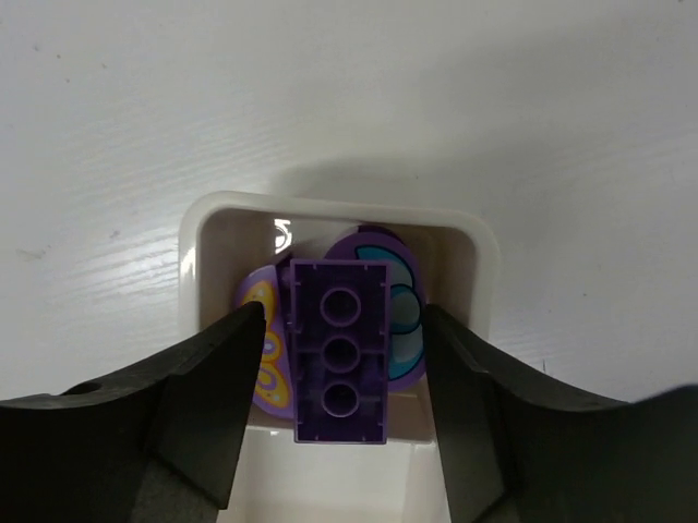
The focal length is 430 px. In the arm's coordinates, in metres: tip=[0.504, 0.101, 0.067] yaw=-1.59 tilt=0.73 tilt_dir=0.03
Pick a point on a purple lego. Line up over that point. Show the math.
Purple lego: pixel (339, 351)
Where the gripper would land: (341, 313)
Offset right in the image ~ 0.000 m
Offset up in the image ~ -0.009 m
Image right, in the arm's axes = (cos(yaw), sin(yaw)) = (cos(-1.59), sin(-1.59)) = (-0.019, -1.000)
Image up, in the arm's axes = (-sin(yaw), cos(yaw)) = (1.000, -0.019)
Move = offset right * image right + offset up * image up = 0.000 * (-0.019, -1.000) + (-0.009) * (1.000, -0.019) = (-0.009, 0.000) m
Target = tip + move = (0.504, 0.101) + (-0.009, 0.000) = (0.495, 0.101) m
Distance to move = sqrt((-0.009)**2 + 0.000**2) = 0.009 m
Lined up to begin with (within 0.02 m)? 0.009 < 0.02, so yes
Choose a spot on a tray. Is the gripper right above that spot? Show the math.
Tray: pixel (327, 207)
Where the gripper would land: (341, 313)
Offset right in the image ~ -0.003 m
Offset up in the image ~ 0.037 m
Image right, in the arm's axes = (cos(yaw), sin(yaw)) = (cos(-1.59), sin(-1.59)) = (-0.019, -1.000)
Image up, in the arm's axes = (-sin(yaw), cos(yaw)) = (1.000, -0.019)
Move = offset right * image right + offset up * image up = -0.003 * (-0.019, -1.000) + 0.037 * (1.000, -0.019) = (0.037, 0.002) m
Target = tip + move = (0.504, 0.101) + (0.037, 0.002) = (0.541, 0.103) m
Distance to move = sqrt(0.037**2 + 0.002**2) = 0.037 m
Lined up (within 0.02 m)? 0.037 >= 0.02, so no
